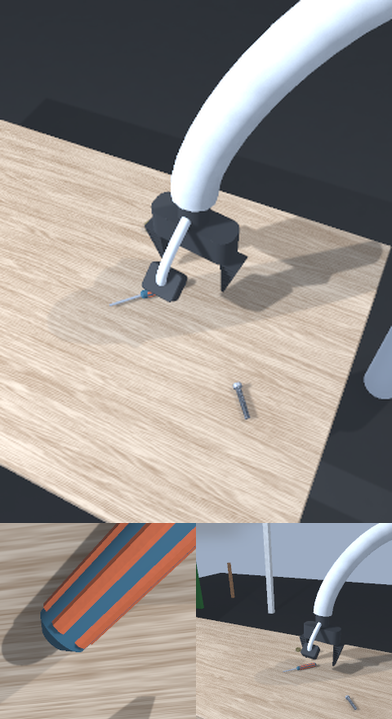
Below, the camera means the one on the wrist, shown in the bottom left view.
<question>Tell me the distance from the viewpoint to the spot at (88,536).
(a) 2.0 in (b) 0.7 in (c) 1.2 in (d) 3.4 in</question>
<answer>d</answer>
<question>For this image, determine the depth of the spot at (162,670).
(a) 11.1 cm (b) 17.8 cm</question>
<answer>a</answer>
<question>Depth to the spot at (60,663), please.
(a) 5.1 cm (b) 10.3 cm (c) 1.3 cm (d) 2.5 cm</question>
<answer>b</answer>
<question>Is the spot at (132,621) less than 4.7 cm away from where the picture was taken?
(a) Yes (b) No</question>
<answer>b</answer>
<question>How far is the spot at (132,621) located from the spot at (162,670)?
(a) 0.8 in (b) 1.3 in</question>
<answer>a</answer>
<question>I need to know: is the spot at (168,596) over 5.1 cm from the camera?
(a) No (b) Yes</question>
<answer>b</answer>
